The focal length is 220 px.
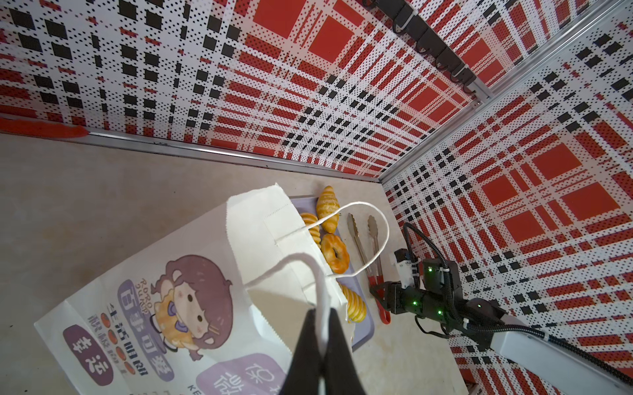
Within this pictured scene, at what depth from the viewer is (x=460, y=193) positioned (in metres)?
0.779

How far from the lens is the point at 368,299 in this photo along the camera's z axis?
2.044 ft

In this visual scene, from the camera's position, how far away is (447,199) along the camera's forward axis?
0.810 m

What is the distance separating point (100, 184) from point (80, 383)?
318mm

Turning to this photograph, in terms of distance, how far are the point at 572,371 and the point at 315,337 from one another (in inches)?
20.23

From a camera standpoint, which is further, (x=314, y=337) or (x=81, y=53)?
(x=81, y=53)

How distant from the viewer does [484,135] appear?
729 millimetres

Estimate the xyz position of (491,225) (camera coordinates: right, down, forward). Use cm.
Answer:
(53.9, 9.0, 70.3)

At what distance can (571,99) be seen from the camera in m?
0.581

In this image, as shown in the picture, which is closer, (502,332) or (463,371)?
(502,332)

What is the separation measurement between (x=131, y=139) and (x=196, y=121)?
13.5 centimetres

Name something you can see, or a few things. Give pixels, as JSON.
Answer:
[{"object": "paper bag", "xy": [171, 308]}, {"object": "ring donut", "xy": [335, 252]}]

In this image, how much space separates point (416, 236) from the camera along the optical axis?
89.4 cm

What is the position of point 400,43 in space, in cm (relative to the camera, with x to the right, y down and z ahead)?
(17.4, -31.1, 48.8)

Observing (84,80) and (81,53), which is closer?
(81,53)

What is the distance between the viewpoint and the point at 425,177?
87.6 cm

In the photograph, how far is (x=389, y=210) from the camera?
2.942 ft

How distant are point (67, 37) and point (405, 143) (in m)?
0.875
